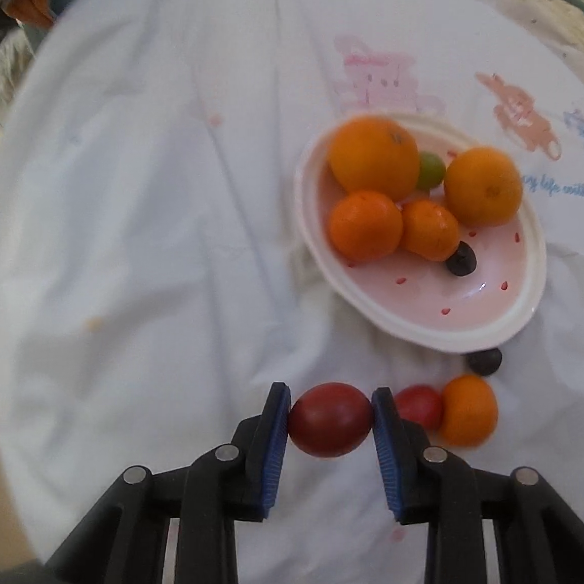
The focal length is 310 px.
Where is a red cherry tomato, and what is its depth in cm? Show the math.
Position in the image: (332, 417)
Opposite edges: (313, 455), (348, 384)
Apparent span = sqrt((348 - 313)**2 + (455 - 384)**2) = 79 px
Real span ~ 2.8 cm
Depth = focal length * real span / apparent span = 310 * 2.8 / 79 = 11.0 cm
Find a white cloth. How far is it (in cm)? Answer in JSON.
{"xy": [151, 282], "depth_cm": 15.5}
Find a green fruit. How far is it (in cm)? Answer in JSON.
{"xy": [433, 170], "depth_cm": 20.3}
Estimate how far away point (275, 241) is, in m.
0.184
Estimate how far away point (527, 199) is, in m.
0.213
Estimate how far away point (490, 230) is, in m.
0.224
